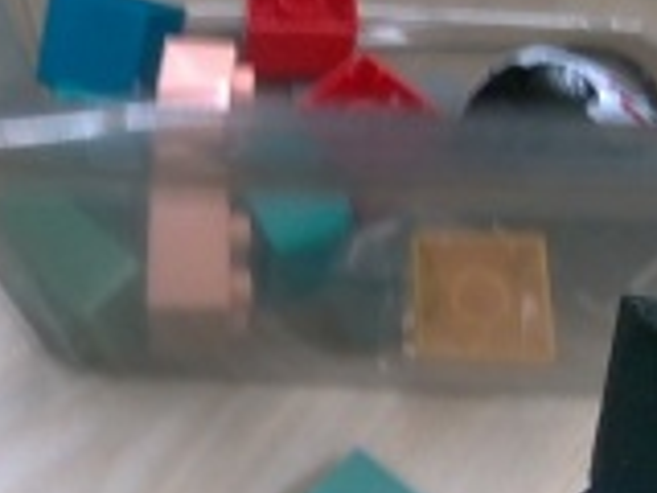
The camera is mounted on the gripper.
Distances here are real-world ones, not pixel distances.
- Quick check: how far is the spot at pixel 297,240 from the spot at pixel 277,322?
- around 4.4cm
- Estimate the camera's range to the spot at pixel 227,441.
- around 22.7cm
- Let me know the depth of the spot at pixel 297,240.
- around 15.2cm
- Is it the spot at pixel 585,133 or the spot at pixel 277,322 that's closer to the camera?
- the spot at pixel 585,133
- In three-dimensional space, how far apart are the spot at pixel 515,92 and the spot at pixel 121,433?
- around 13.2cm
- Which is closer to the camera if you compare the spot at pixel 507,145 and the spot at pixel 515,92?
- the spot at pixel 507,145
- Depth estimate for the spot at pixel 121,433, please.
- around 22.4cm
